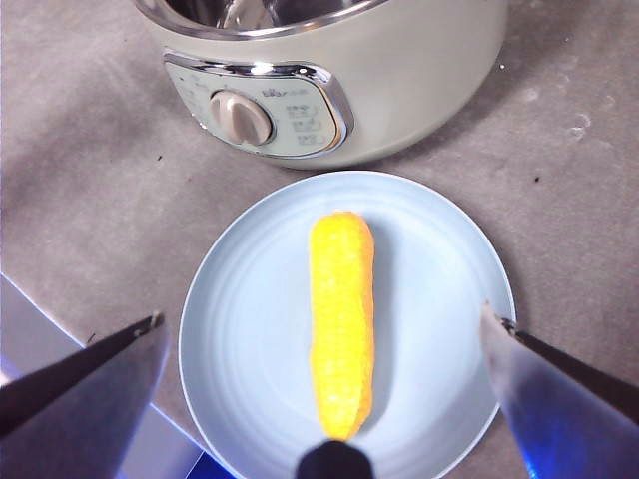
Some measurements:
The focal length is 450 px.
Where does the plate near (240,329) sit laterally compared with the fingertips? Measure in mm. 57 mm to the left
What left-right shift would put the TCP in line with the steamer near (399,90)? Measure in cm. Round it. 4 cm to the right
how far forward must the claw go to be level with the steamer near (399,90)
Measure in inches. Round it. 6 in
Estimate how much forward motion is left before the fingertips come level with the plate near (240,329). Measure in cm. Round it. 14 cm
